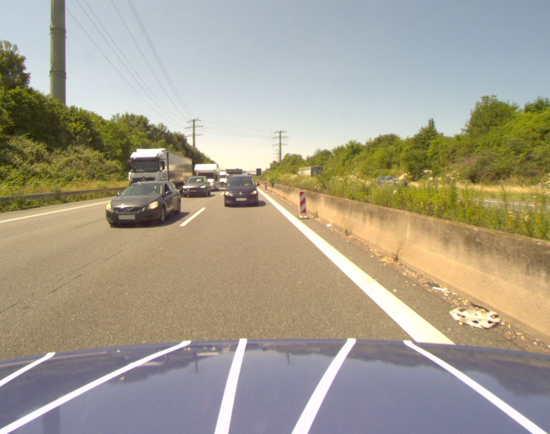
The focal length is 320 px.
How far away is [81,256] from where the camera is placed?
6770 mm

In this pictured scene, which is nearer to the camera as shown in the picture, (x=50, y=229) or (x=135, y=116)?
(x=50, y=229)

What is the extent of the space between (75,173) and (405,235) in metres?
33.5

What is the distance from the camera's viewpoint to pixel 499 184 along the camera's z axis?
33.8m

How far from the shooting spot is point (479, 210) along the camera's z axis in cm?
627

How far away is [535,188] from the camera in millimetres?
25039

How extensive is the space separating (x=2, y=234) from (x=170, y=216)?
17.8ft

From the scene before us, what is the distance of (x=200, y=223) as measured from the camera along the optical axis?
1131cm

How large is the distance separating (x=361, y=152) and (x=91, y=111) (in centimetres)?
6074

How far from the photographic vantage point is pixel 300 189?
15.9 meters

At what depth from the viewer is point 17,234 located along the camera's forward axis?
9.65 meters

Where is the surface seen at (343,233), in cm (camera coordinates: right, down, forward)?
(171, 36, 868)

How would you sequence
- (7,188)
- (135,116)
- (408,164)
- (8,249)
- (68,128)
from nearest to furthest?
(8,249) → (7,188) → (68,128) → (408,164) → (135,116)

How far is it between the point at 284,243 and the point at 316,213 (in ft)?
13.5

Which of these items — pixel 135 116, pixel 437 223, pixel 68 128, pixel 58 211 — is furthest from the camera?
pixel 135 116

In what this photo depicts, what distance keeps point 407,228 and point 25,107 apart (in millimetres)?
38440

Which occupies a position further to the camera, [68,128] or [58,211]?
[68,128]

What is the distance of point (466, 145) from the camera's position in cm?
4185

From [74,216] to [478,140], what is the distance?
145ft

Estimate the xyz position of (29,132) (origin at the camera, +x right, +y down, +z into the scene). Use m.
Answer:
(-25.67, -8.72, 30.15)

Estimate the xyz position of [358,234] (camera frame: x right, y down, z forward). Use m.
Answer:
(1.89, 0.34, 7.79)

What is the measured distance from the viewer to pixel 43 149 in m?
28.7

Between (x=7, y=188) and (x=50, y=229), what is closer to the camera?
(x=50, y=229)
